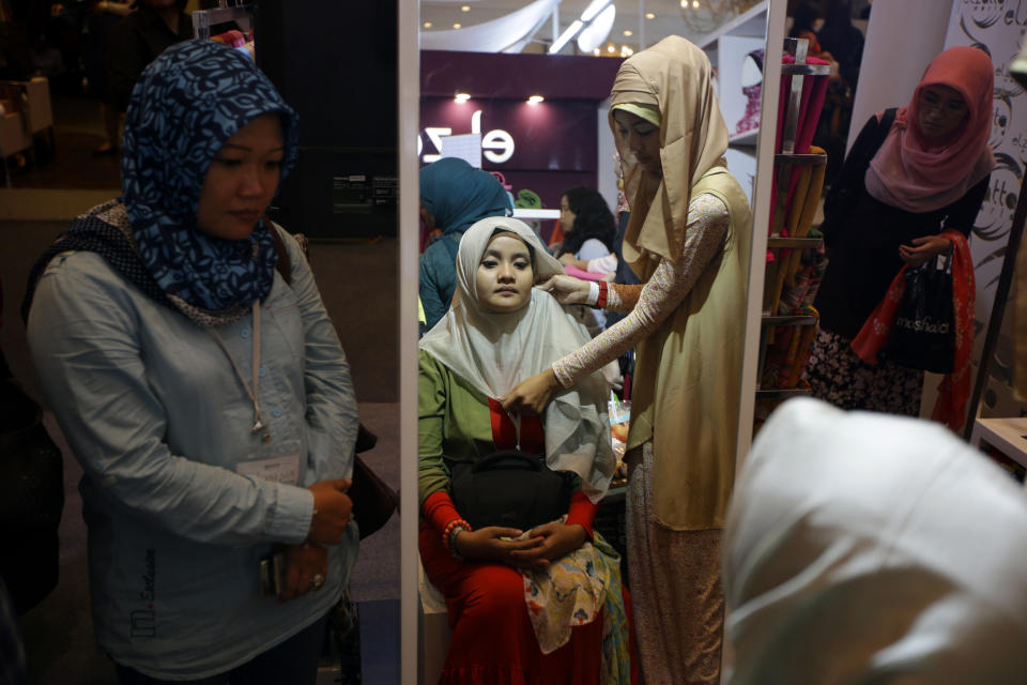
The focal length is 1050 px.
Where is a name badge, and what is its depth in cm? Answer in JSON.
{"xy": [275, 466], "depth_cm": 164.4}
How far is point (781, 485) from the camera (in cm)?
104.6
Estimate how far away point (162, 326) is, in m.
1.529
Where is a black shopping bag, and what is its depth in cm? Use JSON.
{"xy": [924, 320], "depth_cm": 265.1}
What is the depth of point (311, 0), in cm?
192.4
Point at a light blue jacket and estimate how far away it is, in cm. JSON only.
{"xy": [192, 458], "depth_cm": 158.5}
